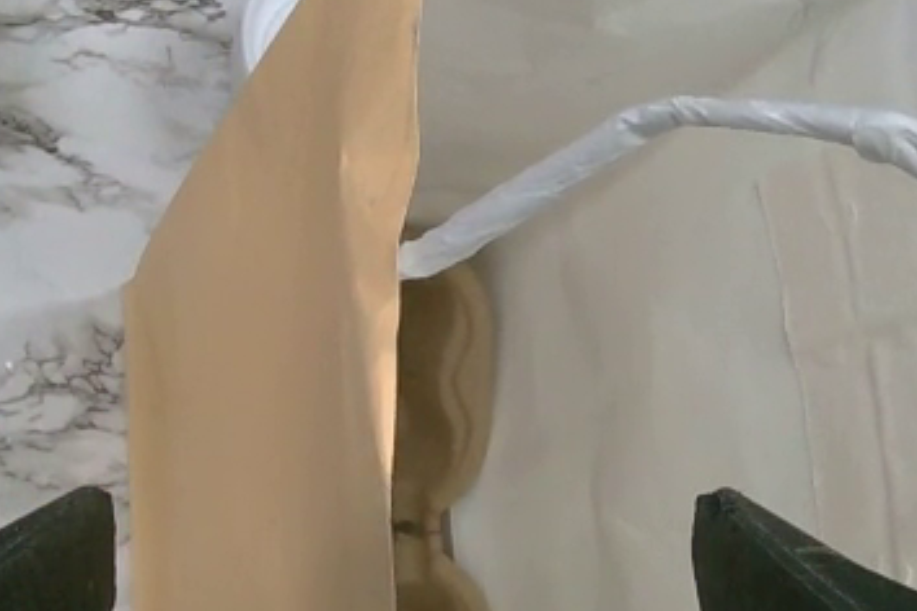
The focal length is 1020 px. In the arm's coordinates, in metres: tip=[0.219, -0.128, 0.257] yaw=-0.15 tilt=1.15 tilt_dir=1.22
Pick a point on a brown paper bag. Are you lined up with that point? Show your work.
Brown paper bag: pixel (731, 314)
Spot straight below the gripper: (187, 567)
Error right in the image ≈ 0.109 m
Error up in the image ≈ 0.060 m
Image right, in the arm's axes = (cos(yaw), sin(yaw)) = (cos(-0.15), sin(-0.15)) = (0.989, -0.149)
Image up, in the arm's axes = (-sin(yaw), cos(yaw)) = (0.149, 0.989)
Move = error right × image right + error up × image up = 0.109 × (0.989, -0.149) + 0.060 × (0.149, 0.989) = (0.117, 0.043) m
Goal = tip + move = (0.219, -0.128) + (0.117, 0.043) = (0.336, -0.085) m
Length of the move = √(0.117² + 0.043²) = 0.125 m
Lined up (within 0.02 m)? 0.125 ≥ 0.02, so no
